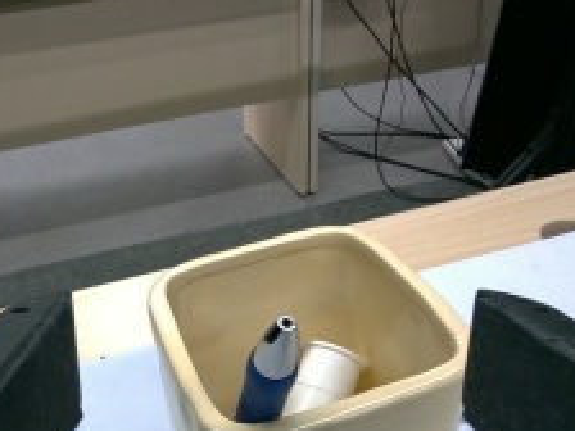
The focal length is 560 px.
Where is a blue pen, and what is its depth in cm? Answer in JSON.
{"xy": [273, 360], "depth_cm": 12.3}
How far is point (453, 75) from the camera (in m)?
1.90
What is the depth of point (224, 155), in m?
2.10
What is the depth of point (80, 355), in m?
0.36
